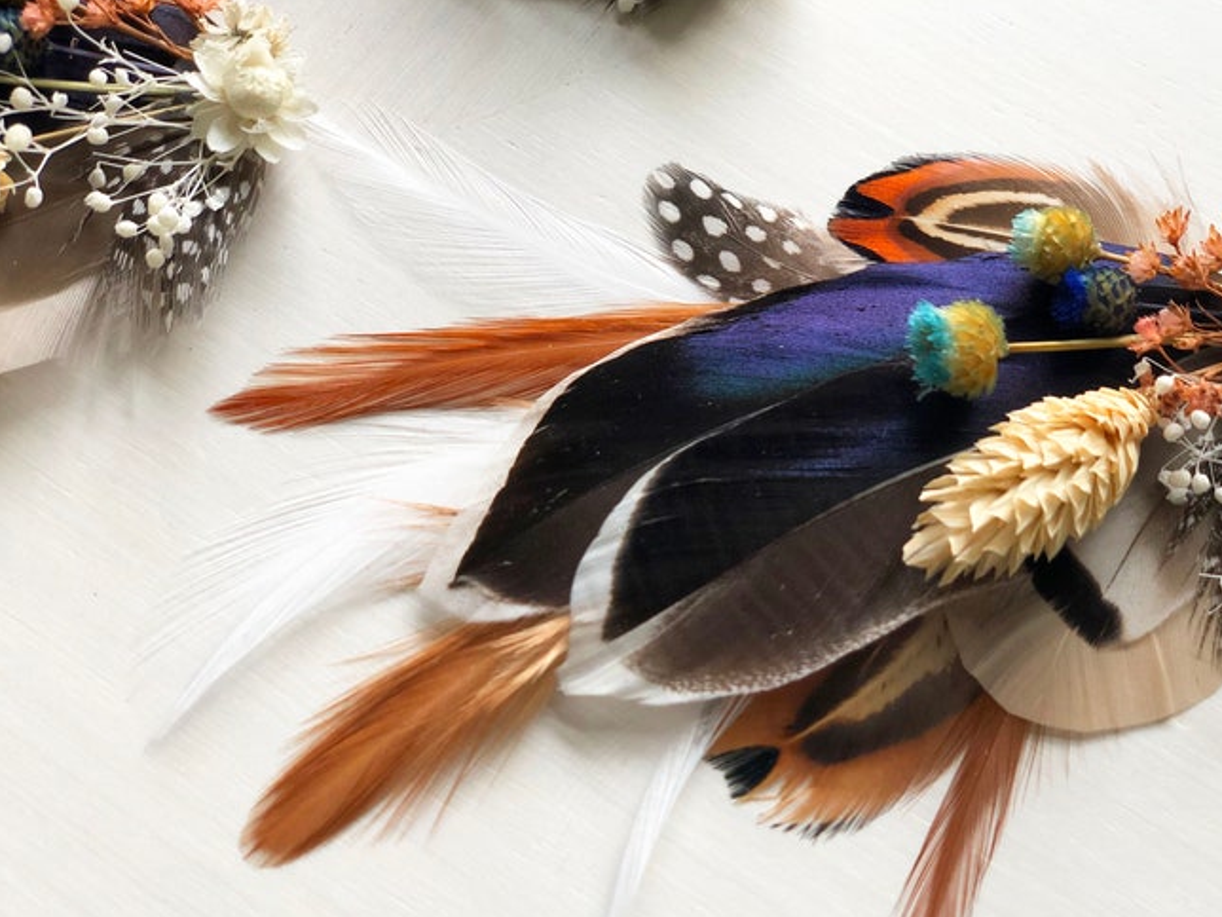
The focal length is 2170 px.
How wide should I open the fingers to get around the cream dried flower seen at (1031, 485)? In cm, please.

1.3 centimeters

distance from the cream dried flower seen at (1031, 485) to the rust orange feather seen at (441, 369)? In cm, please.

6.4 centimeters

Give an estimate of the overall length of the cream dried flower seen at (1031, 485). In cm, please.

2.8 centimeters

